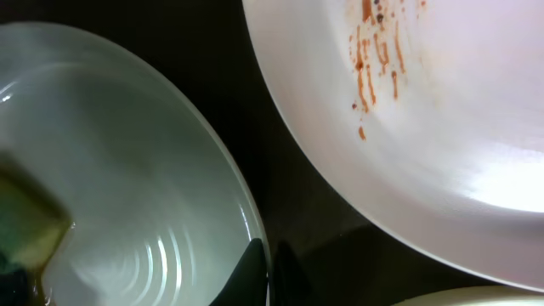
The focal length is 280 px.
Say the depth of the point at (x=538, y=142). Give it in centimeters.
9.0 cm from the camera.
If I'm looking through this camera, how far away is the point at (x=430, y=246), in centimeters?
Approximately 10.0 cm.
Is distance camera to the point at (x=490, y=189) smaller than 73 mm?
no
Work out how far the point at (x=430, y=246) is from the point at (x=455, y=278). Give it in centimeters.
Best guess: 1.9 cm.
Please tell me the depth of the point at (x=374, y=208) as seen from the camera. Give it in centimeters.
The depth is 9.9 cm.
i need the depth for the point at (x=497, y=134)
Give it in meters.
0.091 m, roughly.
